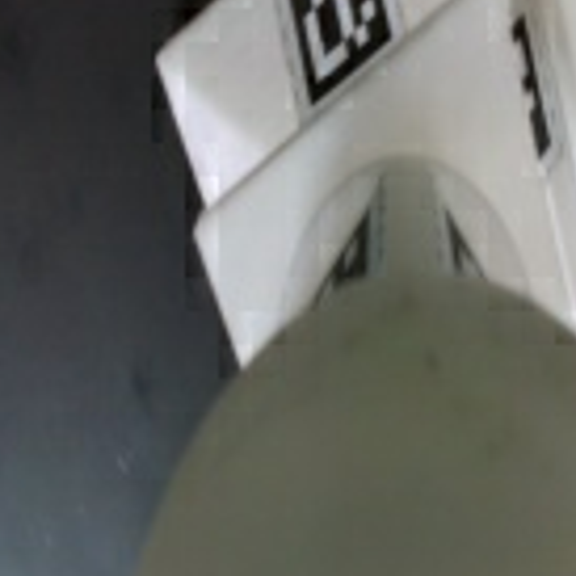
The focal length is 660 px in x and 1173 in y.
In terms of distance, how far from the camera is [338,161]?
11.7 centimetres

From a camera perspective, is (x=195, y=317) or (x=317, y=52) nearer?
(x=317, y=52)

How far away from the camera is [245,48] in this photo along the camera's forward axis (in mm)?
162

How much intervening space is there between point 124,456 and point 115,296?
28 mm

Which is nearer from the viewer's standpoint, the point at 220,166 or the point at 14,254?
the point at 220,166

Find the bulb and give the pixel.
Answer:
(430,548)

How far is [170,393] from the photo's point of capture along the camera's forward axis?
7.70 inches

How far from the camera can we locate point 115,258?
0.19m

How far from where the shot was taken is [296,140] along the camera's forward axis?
11.9cm

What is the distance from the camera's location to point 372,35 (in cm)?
15.6

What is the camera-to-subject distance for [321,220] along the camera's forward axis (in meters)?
0.12

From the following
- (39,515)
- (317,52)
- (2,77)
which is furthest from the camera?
(39,515)

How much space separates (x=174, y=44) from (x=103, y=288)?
0.05 meters

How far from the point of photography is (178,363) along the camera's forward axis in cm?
19.4

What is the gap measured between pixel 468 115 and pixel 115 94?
0.330 feet

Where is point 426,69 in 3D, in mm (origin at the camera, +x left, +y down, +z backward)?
(-24, -21, -114)

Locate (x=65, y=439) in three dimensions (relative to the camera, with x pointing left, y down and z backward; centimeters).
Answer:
(6.4, 2.5, -20.0)

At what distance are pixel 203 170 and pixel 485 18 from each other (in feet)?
0.26
